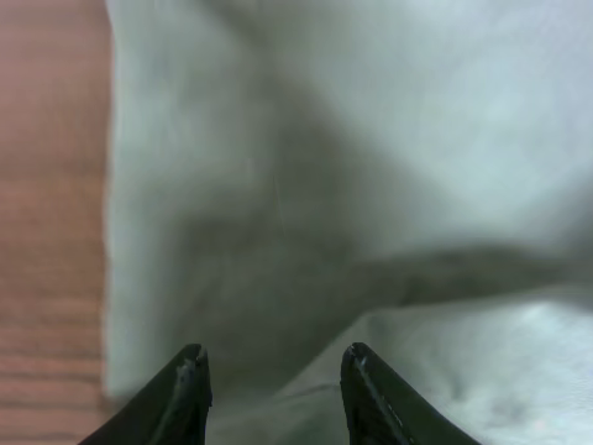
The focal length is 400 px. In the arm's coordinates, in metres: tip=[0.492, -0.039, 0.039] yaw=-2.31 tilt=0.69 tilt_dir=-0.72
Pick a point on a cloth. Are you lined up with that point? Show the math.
Cloth: pixel (389, 184)
Spot straight below the gripper: (275, 349)
Offset right in the image ≈ 0.042 m
Offset up in the image ≈ 0.060 m
Image right, in the arm's axes = (cos(yaw), sin(yaw)) = (cos(-2.31), sin(-2.31)) = (-0.674, -0.739)
Image up, in the arm's axes = (-sin(yaw), cos(yaw)) = (0.739, -0.674)
Move = offset right × image right + offset up × image up = 0.042 × (-0.674, -0.739) + 0.060 × (0.739, -0.674) = (0.016, -0.071) m
Target = tip + move = (0.492, -0.039) + (0.016, -0.071) = (0.508, -0.110) m
Distance to move = √(0.016² + (-0.071)²) = 0.073 m
Lined up (within 0.02 m)? 0.073 ≥ 0.02, so no
